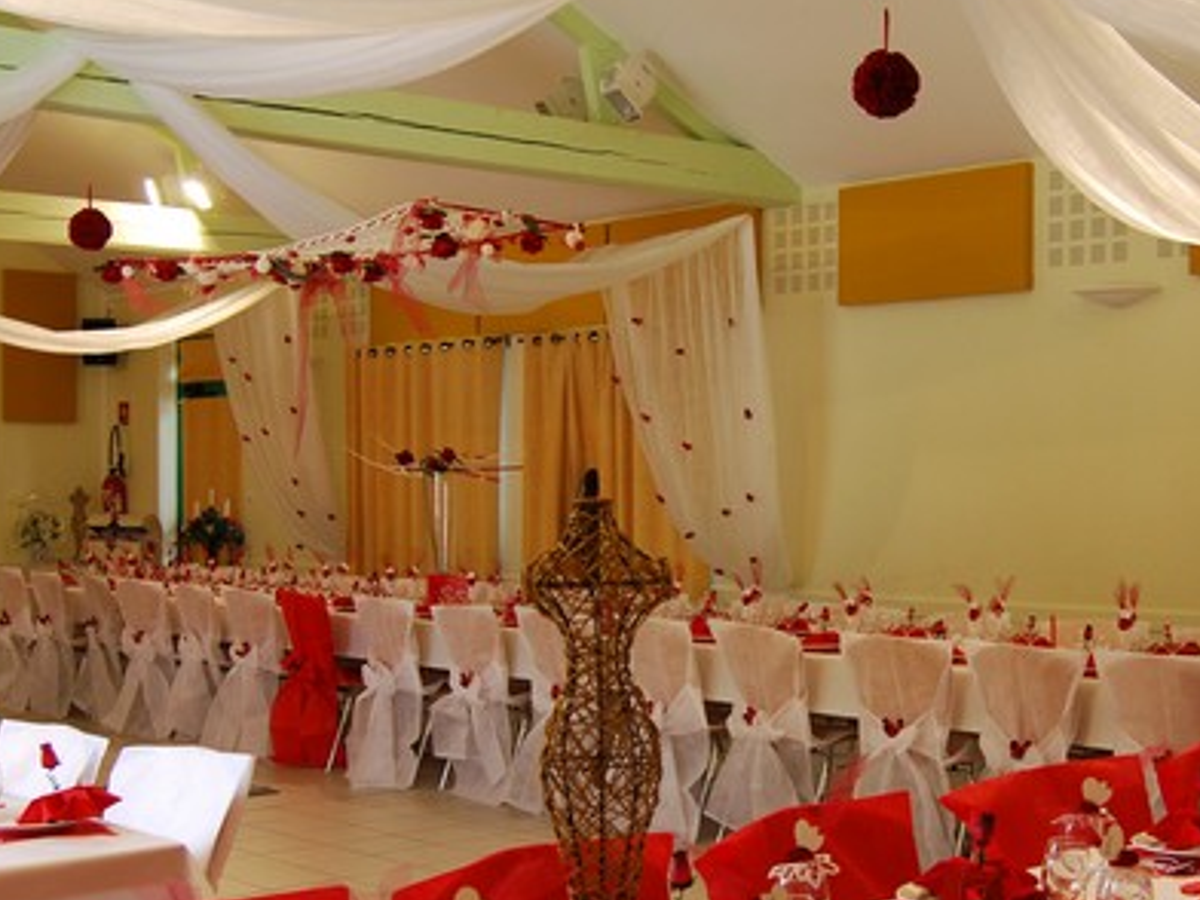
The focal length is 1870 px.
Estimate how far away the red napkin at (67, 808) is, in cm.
425.4
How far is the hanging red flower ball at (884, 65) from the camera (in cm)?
590.6
